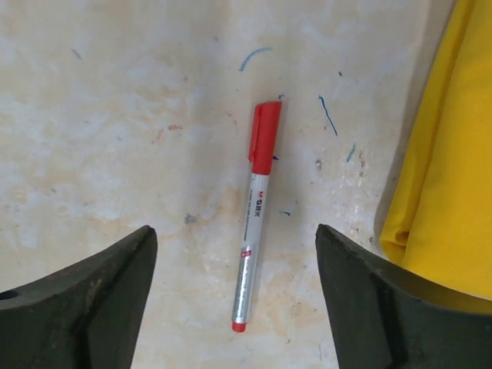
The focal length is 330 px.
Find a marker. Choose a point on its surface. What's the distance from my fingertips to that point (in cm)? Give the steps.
Where the fingertips would meet: at (236, 232), depth: about 14.9 cm
Marker: at (268, 109), depth: about 18.5 cm
Ahead = object depth - fingertip depth = 18.5 - 14.9 = 3.6 cm
Right of the fingertips: about 1.7 cm
Down from the fingertips: about -6.3 cm
Straight-line distance = sqrt(ahead^2 + right^2 + down^2) = sqrt(3.6^2 + 1.7^2 + (-6.3)^2) = 7.5 cm
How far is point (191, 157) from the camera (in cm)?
20.1
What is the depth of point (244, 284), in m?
0.20
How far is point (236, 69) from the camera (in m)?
0.19
